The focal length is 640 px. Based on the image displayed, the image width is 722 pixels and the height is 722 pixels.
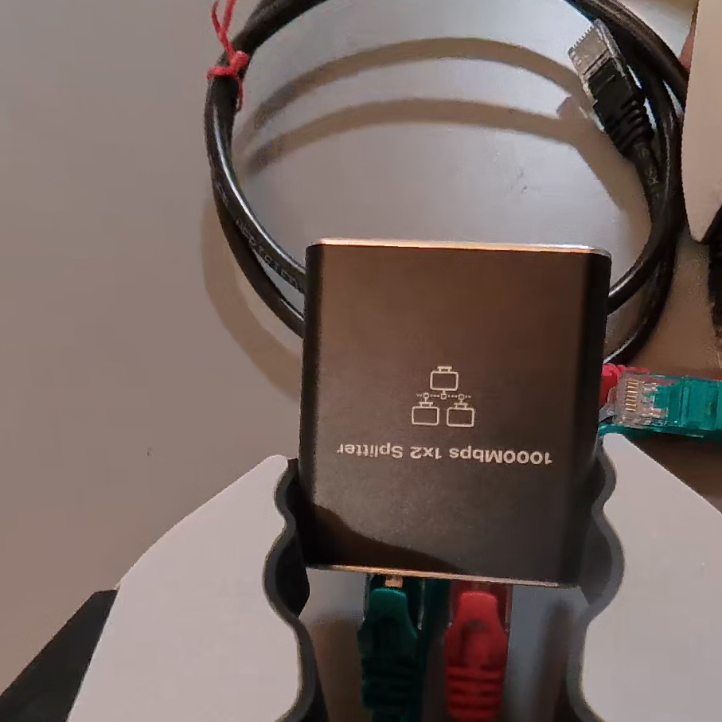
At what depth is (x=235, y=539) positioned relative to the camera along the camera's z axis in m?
0.099

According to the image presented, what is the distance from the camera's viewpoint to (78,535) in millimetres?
167

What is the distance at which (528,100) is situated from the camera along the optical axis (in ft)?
0.722

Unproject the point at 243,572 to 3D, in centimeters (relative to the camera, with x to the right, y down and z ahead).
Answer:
(-1.7, 3.2, 9.2)

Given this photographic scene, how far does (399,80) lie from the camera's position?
23.0 cm

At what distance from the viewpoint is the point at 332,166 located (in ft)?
0.709

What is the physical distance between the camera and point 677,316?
0.576 feet

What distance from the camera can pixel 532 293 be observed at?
0.353 feet

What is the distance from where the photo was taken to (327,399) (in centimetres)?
11.3

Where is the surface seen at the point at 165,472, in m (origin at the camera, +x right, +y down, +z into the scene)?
(-0.050, 0.032, 0.172)

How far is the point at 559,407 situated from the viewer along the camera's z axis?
104mm
